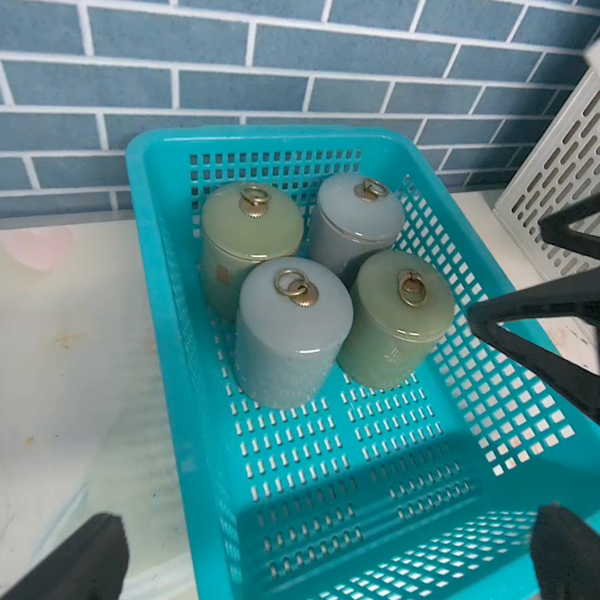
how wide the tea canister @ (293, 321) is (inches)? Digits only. 2.9
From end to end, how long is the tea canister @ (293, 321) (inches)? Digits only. 4.3
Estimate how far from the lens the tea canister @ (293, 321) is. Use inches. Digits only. 11.3
